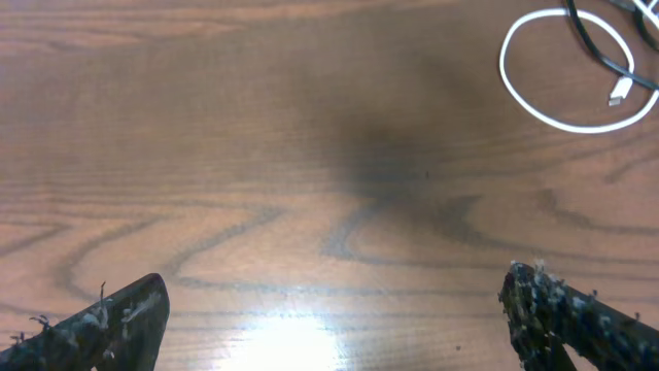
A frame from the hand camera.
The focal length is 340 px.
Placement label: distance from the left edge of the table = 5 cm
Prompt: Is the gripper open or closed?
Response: The gripper is open, with its two fingers set wide apart.

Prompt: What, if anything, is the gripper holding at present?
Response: Nothing

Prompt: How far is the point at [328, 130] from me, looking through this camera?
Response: It's roughly 0.289 m from the lens.

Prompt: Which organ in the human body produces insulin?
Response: The pancreas

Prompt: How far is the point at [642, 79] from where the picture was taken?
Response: I'd say 0.272 m.

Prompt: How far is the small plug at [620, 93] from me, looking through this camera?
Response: It's 0.272 m away.

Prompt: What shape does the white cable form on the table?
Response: The white cable forms a curved, rounded loop.

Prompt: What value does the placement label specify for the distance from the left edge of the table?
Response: 5 cm

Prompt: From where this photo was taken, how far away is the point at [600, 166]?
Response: That's 0.263 m.

